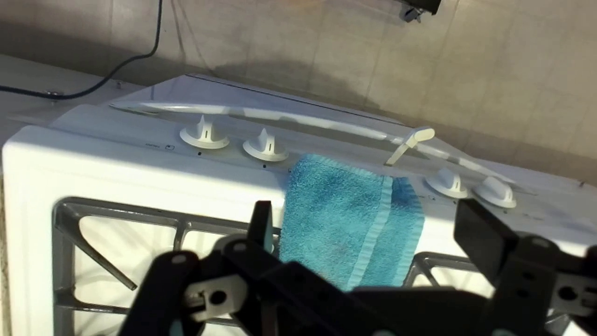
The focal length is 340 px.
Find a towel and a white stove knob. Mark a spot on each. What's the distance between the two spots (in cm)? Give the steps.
Towel: at (353, 211), depth ≈ 37.8 cm
White stove knob: at (264, 148), depth ≈ 41.5 cm
Offset in the image plane ≈ 12.5 cm
Depth offset = 41.5 - 37.8 = 3.7 cm
Distance = sqrt(offset in the image plane^2 + depth offset^2) = sqrt(12.5^2 + 3.7^2) = 13.0 cm
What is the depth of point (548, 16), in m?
1.26
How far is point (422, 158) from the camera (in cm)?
57.5
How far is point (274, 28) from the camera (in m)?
1.21
